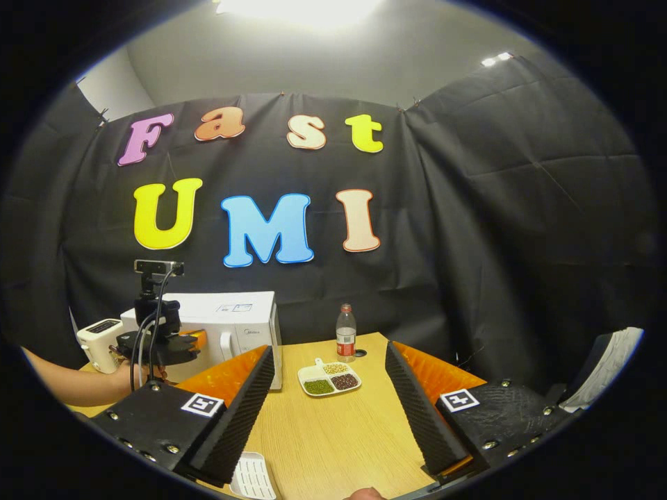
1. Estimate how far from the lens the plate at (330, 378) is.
About 50.4 centimeters from the camera.
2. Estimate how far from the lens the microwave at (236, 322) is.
About 42.8 centimeters from the camera.
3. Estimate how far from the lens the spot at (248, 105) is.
About 77.3 centimeters from the camera.
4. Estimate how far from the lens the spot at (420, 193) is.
About 93.3 centimeters from the camera.
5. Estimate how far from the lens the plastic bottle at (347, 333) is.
About 62.7 centimeters from the camera.
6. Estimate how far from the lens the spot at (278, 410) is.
About 37.1 centimeters from the camera.
